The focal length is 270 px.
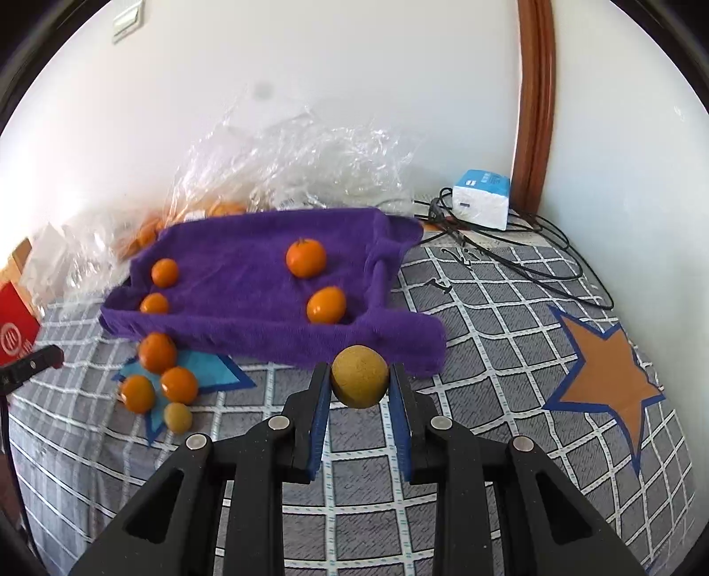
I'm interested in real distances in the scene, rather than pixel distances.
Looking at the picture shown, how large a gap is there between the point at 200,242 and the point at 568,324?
0.482 meters

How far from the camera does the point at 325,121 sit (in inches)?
15.58

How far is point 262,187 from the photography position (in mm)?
406

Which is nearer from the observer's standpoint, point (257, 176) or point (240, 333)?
point (240, 333)

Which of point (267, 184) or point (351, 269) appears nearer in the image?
point (351, 269)

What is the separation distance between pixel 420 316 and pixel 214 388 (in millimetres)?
175

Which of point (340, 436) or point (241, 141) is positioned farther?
point (241, 141)

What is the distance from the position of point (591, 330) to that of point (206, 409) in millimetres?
372

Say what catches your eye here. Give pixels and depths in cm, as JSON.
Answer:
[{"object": "small yellow fruit", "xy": [177, 417], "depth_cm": 15.6}, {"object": "purple towel", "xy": [247, 288], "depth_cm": 27.7}, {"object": "round yellow-brown fruit", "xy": [360, 375], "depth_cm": 11.0}]

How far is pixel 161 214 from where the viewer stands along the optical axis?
398mm

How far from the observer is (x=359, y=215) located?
0.332 m

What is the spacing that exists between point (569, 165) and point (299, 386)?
549mm

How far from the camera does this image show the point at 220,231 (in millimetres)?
353

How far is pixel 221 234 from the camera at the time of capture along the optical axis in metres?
0.354

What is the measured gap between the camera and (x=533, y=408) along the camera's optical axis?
0.161m

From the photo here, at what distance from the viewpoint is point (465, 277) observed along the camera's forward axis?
28.0 centimetres

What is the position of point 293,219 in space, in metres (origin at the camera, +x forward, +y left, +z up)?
(0.345, 0.088, 0.109)

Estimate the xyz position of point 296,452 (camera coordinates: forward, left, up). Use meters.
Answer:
(0.065, 0.017, -0.041)
